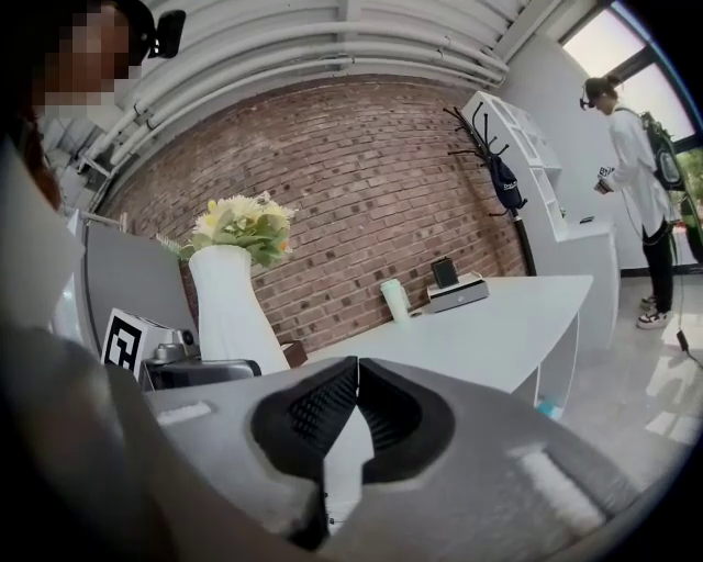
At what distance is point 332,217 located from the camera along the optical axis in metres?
0.816

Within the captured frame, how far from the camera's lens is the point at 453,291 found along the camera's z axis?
0.650 metres

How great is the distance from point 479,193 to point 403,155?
0.602 metres

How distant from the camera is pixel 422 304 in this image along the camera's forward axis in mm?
864

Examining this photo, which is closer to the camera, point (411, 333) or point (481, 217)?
point (411, 333)

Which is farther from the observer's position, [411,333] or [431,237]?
[431,237]

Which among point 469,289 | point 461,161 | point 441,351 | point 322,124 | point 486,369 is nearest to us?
point 486,369

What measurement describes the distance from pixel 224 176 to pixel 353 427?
1288 millimetres

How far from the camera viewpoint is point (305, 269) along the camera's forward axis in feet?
2.616

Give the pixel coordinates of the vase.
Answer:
(226, 307)

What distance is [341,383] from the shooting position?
88mm

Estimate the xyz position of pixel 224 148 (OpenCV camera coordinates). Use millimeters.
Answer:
(-834, -842, 747)

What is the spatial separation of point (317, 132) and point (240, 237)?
1.083 meters

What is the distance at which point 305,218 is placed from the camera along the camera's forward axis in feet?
2.628

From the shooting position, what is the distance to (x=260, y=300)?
0.766m

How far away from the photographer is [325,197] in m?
0.814

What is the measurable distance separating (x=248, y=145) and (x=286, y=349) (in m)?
1.194

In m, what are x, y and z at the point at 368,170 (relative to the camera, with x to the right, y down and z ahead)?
(0.084, -0.612, 0.844)
